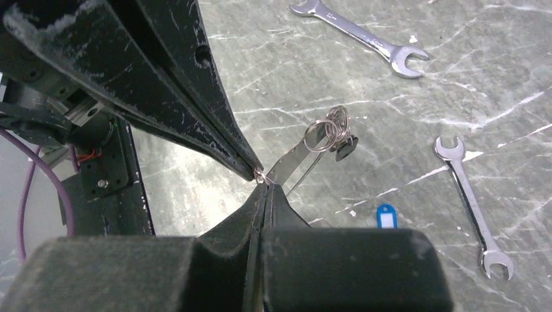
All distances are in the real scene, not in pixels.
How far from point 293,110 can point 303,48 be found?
0.327 feet

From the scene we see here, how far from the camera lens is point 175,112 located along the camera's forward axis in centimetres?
11.5

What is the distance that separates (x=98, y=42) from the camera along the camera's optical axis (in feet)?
0.26

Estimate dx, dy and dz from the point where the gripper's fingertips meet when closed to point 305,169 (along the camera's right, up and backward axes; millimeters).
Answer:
(38, -1, -223)

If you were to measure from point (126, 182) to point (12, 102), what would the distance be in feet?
0.50

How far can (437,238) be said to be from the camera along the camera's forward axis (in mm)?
329

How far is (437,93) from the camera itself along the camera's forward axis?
37.3 cm

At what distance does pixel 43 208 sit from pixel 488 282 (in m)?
0.59

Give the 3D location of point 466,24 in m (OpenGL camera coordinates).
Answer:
(0.260, 0.183, -0.391)

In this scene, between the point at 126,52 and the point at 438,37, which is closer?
the point at 126,52

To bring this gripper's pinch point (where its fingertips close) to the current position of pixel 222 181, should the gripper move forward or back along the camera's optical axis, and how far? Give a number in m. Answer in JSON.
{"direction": "forward", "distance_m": 0.237}

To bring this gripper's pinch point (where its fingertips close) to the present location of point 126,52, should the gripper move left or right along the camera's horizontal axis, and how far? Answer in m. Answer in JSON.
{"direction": "left", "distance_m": 0.042}

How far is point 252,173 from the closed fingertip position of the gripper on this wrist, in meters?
0.02

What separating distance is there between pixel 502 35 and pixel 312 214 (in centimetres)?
35.4

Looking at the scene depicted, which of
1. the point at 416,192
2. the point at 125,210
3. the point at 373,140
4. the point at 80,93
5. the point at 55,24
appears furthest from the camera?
the point at 125,210

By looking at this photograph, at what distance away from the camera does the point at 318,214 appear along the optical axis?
35.6 centimetres

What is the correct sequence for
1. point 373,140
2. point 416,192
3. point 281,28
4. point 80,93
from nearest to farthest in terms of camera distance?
point 80,93
point 416,192
point 373,140
point 281,28

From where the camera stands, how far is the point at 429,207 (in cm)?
33.9

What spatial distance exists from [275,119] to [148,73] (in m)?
0.30

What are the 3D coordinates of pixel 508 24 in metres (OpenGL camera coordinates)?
(0.311, 0.179, -0.382)

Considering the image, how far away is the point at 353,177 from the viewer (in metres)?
0.36

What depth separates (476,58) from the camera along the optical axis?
0.38 m

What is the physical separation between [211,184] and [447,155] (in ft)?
1.00

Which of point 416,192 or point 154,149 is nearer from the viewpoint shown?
point 416,192

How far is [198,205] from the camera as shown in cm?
38.2

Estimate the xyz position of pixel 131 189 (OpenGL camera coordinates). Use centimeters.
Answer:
(-21.4, -5.0, -40.1)

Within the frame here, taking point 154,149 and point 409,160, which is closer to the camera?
point 409,160
